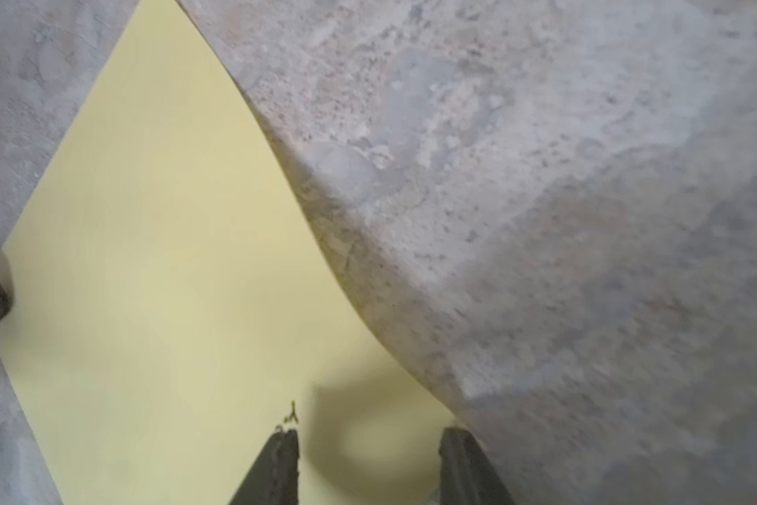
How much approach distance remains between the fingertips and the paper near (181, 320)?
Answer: 39mm ahead.
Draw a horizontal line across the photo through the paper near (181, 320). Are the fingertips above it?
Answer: No.
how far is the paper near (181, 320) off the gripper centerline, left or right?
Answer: Just about 55mm left.
